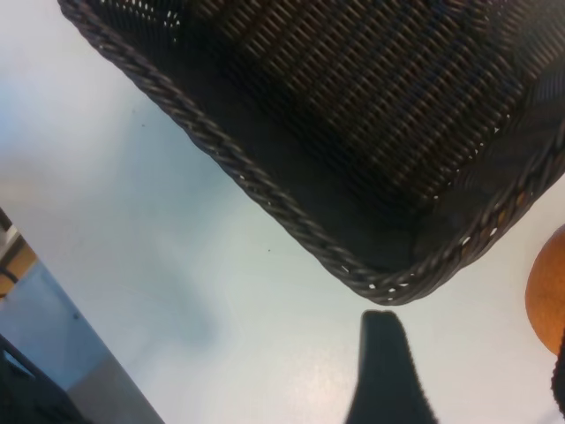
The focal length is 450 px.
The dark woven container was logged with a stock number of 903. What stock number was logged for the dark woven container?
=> 903
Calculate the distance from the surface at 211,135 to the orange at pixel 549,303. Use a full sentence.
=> The estimated distance from the orange at pixel 549,303 to the surface at 211,135 is 19.9cm.
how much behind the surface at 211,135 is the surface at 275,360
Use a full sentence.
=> Seen from the camera, the surface at 275,360 lies further off than the surface at 211,135 by about 6.7cm.
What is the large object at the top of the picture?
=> A dark woven basket
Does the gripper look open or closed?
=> Open
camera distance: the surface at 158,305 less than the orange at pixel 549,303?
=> no
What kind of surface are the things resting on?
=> A white tabletop
